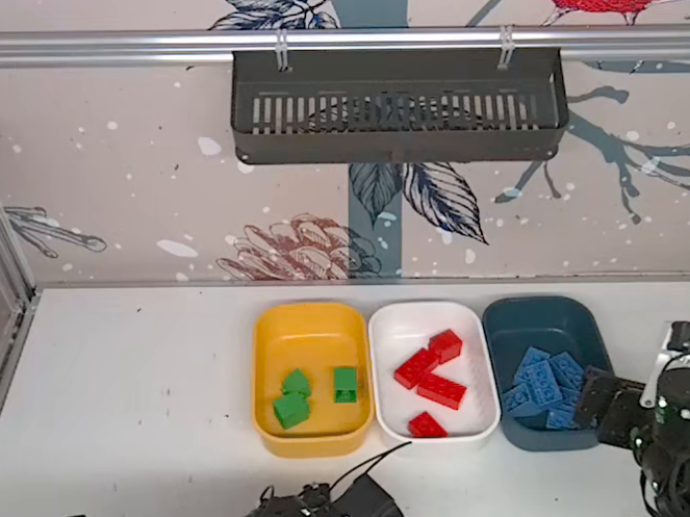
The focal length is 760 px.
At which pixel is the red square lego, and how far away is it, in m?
(445, 345), 1.115 m
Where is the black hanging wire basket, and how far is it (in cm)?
(499, 114), 107.8 cm
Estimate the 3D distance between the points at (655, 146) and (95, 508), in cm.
92.6
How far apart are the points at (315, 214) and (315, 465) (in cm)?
39.7
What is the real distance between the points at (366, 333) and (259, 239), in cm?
27.0
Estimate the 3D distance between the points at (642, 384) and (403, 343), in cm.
42.8
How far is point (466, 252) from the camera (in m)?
1.245
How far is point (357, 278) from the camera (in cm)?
126.8
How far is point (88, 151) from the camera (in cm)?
108.8
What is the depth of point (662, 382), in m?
0.668
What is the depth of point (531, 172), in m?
1.136
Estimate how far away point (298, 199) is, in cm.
116.5
